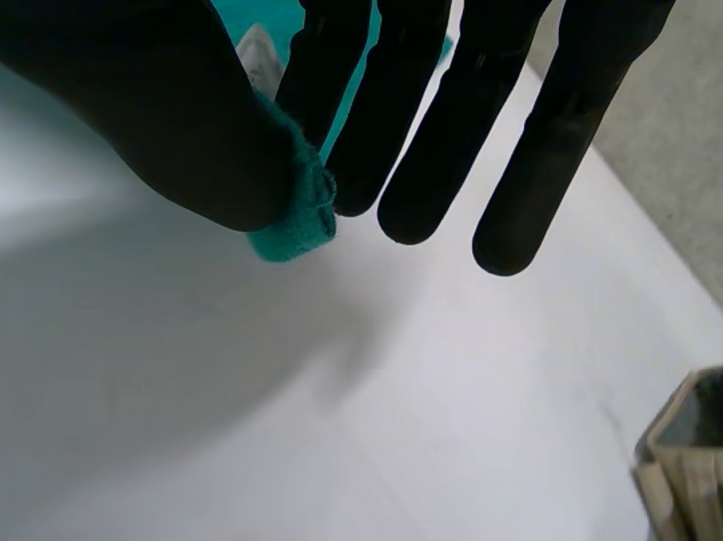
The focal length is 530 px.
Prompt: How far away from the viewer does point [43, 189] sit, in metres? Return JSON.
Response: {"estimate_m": 0.143}

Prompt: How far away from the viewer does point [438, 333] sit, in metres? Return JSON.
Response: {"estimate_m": 0.227}

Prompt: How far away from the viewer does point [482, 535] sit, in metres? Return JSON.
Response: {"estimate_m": 0.184}

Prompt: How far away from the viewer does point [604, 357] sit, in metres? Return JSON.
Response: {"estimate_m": 0.320}

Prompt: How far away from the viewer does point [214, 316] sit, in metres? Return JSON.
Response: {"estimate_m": 0.159}

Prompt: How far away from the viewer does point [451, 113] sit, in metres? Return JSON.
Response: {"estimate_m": 0.124}

